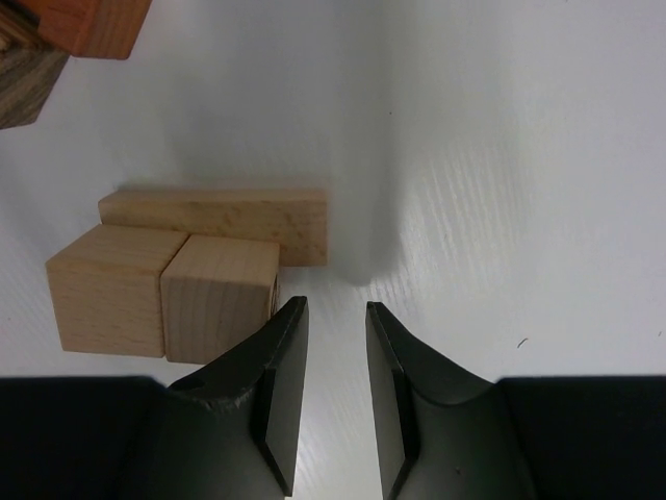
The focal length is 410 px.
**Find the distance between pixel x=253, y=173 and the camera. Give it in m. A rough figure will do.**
Estimated at 0.14 meters.

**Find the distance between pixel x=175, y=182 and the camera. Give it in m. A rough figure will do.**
Estimated at 0.14 meters.

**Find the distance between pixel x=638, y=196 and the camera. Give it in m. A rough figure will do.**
Estimated at 0.15 meters.

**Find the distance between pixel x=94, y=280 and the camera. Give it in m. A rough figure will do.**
Estimated at 0.11 meters.

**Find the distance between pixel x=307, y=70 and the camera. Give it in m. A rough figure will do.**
Estimated at 0.13 meters.

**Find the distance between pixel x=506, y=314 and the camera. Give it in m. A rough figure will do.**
Estimated at 0.17 meters.

